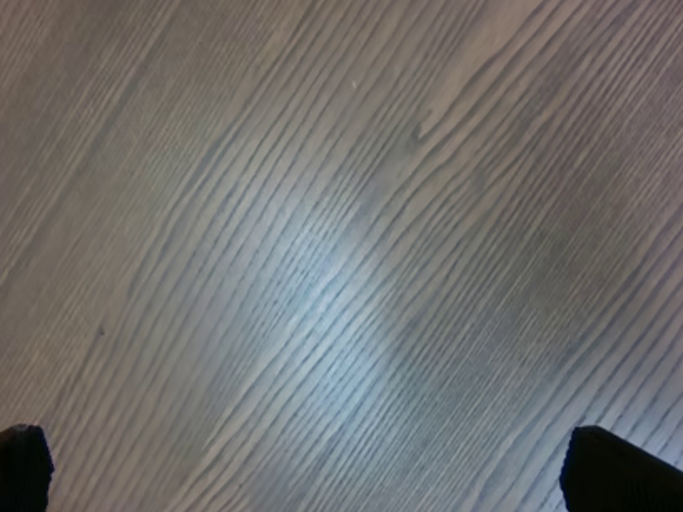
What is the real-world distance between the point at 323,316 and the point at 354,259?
46 mm

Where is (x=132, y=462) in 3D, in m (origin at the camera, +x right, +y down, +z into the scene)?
(-0.159, 0.157, 0.397)

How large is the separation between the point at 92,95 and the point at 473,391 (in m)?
0.36

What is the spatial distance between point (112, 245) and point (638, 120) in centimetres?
37.5

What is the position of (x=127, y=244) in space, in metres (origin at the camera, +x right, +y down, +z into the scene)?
(-0.163, -0.009, 0.402)

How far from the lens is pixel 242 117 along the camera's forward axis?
0.39 metres

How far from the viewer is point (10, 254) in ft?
1.36

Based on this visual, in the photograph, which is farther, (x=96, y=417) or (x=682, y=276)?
(x=96, y=417)

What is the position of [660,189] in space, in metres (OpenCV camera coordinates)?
(0.200, -0.042, 0.358)

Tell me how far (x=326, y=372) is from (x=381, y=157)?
0.15m

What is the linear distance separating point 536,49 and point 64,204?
362 millimetres

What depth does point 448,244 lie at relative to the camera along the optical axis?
37.3 cm

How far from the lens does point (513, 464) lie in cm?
36.4

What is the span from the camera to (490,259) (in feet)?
1.21

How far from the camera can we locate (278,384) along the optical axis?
1.261ft

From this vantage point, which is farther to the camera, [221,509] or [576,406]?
[221,509]

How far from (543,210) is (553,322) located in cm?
7.3

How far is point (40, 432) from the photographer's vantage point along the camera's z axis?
383mm

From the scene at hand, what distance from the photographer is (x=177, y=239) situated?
1.302ft

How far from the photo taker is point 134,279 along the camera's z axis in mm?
400

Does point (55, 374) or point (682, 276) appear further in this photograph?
point (55, 374)
